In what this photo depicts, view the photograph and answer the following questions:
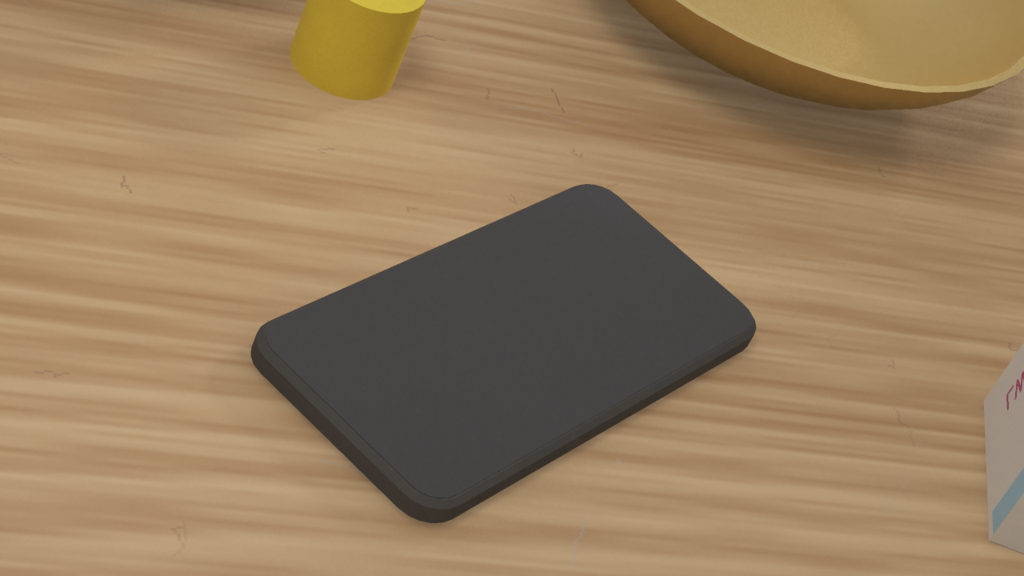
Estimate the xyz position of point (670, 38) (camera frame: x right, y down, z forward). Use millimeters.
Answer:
(51, -80, 703)

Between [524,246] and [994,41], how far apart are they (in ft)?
0.756

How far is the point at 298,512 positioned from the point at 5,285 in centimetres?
9.3

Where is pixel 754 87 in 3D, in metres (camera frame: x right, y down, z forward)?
(0.080, -0.066, 0.723)

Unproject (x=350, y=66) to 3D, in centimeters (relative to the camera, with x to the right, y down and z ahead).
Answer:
(-4.6, -6.4, 63.2)

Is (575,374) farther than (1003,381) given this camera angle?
No

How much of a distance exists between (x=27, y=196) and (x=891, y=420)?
0.244m

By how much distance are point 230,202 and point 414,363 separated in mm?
74

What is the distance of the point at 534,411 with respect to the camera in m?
0.554

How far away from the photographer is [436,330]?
1.851 feet

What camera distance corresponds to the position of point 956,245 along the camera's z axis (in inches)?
27.37

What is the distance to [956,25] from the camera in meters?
0.768

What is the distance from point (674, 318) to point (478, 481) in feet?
0.324

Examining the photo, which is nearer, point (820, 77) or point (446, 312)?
point (446, 312)

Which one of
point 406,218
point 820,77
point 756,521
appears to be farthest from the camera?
point 820,77

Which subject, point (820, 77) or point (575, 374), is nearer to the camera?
point (575, 374)

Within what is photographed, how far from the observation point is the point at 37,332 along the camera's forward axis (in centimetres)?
52.6

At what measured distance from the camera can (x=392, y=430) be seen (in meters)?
0.531

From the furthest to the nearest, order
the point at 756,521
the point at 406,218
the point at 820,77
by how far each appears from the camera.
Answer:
the point at 820,77 > the point at 406,218 > the point at 756,521

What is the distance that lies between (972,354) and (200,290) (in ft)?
0.780

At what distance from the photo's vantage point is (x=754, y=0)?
758 mm

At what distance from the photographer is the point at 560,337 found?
58.0 centimetres

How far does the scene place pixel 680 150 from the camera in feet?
2.232
